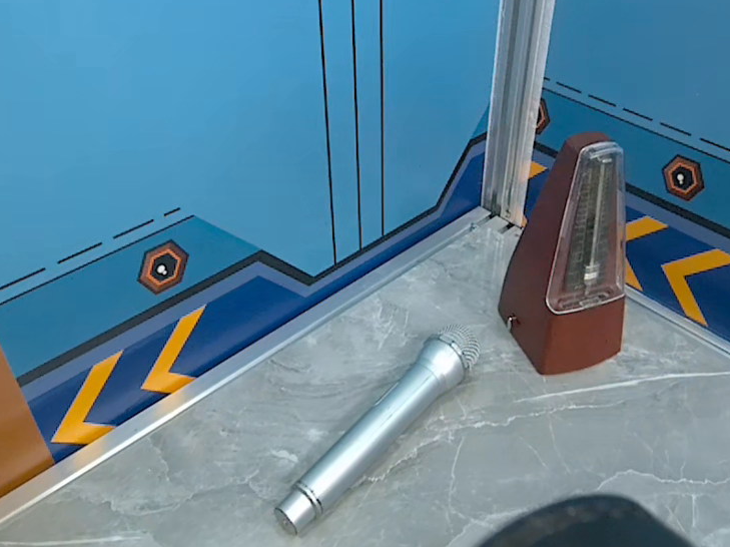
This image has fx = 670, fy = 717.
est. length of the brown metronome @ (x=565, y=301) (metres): 0.20
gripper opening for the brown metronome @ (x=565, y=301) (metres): 0.10
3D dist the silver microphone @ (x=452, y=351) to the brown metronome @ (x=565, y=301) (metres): 0.11
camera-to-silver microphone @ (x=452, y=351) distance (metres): 0.61
